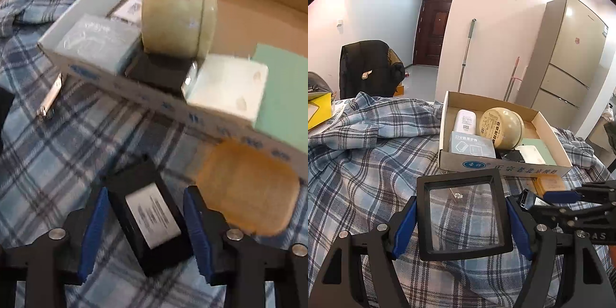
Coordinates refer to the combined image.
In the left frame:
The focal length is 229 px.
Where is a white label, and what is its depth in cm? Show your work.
Position in the image: (151, 215)
Opposite edges: (136, 223), (168, 207)
Size in the image = √((168 - 136)² + (223 - 207)²) = 36 px
Actual size ≈ 1.9 cm
Distance = focal length · actual size / size in the image = 229 · 1.9 / 36 = 12.1 cm
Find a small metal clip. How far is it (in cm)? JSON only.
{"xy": [49, 98], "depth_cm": 18.3}
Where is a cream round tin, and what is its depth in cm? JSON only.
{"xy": [179, 13], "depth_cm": 12.3}
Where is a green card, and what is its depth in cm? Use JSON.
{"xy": [294, 96], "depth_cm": 13.8}
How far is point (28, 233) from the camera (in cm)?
14.0
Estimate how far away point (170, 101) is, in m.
0.13
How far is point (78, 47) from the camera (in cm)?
16.1
